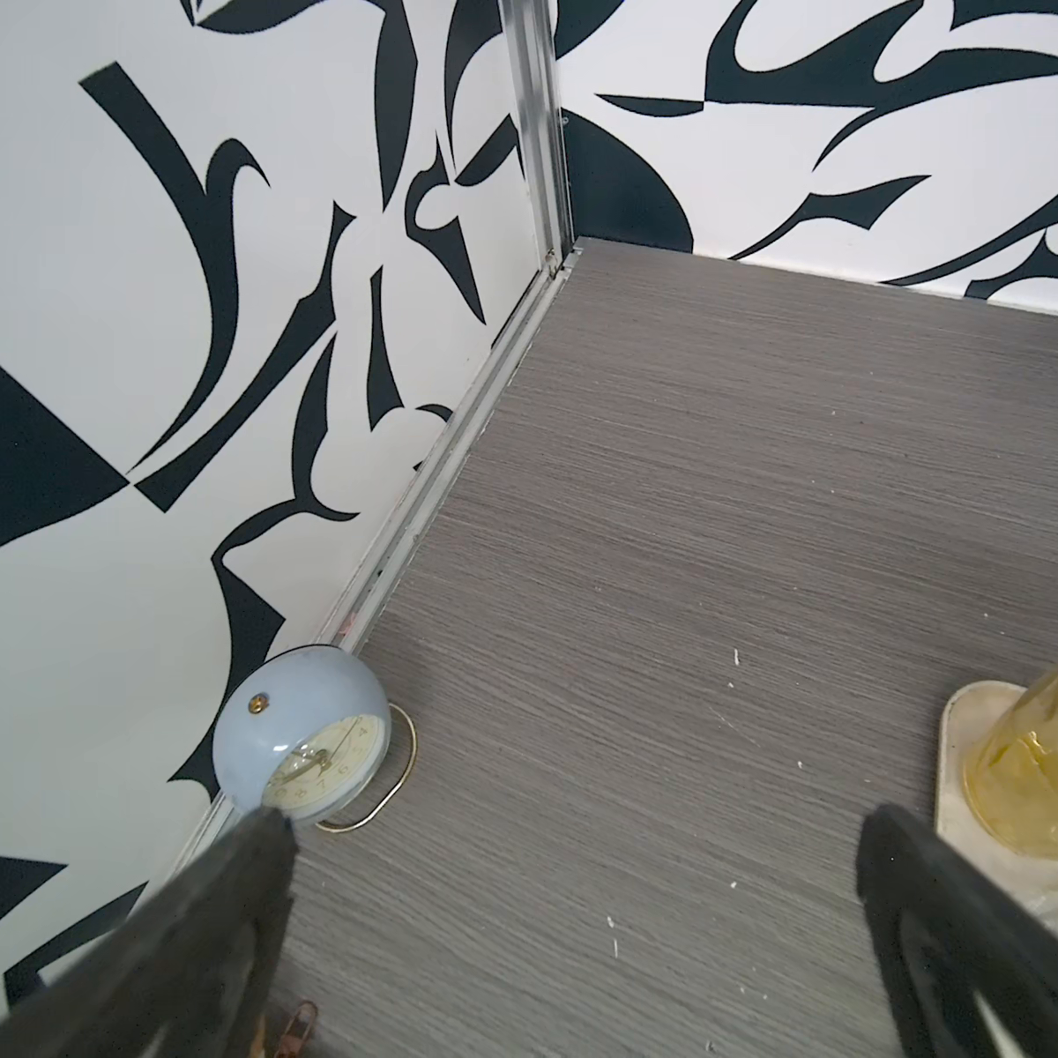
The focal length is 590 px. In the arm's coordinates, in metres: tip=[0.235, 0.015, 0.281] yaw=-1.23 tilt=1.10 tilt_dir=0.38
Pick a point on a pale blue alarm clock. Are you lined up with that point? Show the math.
Pale blue alarm clock: at (305, 718)
Going straight down, the gripper lands at: (602, 934)
Offset right in the image ≈ -0.141 m
Offset up in the image ≈ 0.081 m
Image right, in the arm's axes = (cos(yaw), sin(yaw)) = (cos(-1.23), sin(-1.23)) = (0.334, -0.942)
Image up, in the arm's axes = (-sin(yaw), cos(yaw)) = (0.942, 0.334)
Move = offset right · image right + offset up · image up = -0.141 · (0.334, -0.942) + 0.081 · (0.942, 0.334) = (0.029, 0.160) m
Goal = tip + move = (0.235, 0.015) + (0.029, 0.160) = (0.264, 0.175) m
Distance to move = √(0.029² + 0.160²) = 0.163 m
Lined up (within 0.02 m)? 0.163 ≥ 0.02, so no
